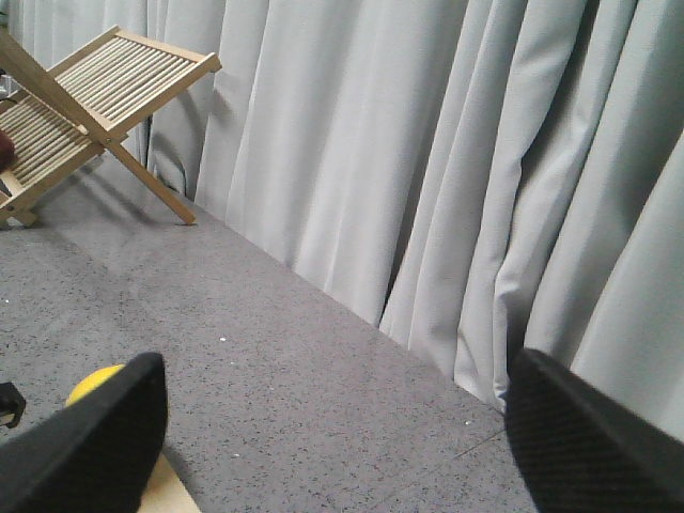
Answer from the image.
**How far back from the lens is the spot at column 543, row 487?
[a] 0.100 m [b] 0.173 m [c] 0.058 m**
[a]

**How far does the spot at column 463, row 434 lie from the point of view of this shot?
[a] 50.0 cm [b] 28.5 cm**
[a]

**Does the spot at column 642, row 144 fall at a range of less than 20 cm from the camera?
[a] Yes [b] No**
[b]

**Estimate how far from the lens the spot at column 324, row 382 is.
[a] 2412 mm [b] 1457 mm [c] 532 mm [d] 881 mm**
[c]

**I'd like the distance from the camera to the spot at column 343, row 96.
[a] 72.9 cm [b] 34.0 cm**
[a]

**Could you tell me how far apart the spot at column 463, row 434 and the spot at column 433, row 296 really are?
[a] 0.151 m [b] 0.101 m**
[a]

